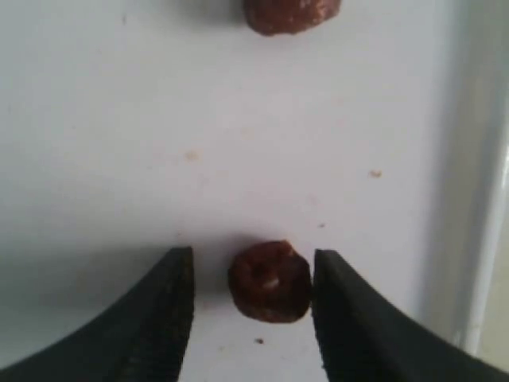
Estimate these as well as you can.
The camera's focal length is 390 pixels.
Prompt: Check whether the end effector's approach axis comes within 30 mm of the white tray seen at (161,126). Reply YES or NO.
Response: NO

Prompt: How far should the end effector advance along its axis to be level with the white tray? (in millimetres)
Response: 8 mm

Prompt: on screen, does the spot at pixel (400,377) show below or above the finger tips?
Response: below

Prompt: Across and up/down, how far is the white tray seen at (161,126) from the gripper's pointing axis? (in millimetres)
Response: left: 28 mm; up: 45 mm

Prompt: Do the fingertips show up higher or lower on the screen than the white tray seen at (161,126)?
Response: lower

